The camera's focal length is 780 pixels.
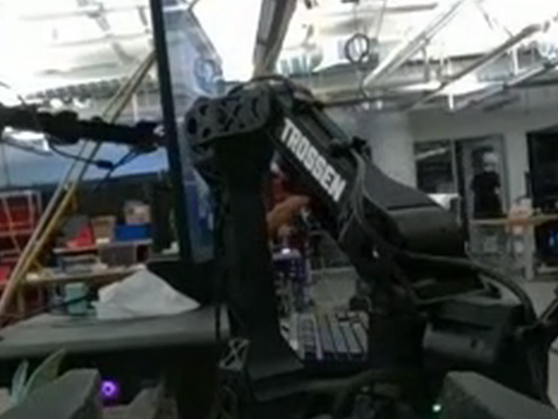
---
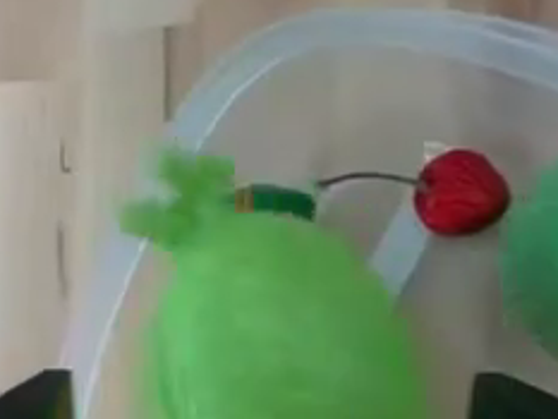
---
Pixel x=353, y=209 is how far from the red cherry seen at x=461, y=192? 4.1 cm
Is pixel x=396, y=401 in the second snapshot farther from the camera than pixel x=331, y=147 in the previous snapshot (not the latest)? no
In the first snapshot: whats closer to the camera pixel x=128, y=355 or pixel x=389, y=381 pixel x=389, y=381
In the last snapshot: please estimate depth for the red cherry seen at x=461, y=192 25.7 cm
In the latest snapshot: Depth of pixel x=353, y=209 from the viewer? 28.3 cm
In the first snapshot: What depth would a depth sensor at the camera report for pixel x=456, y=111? 499.5 cm
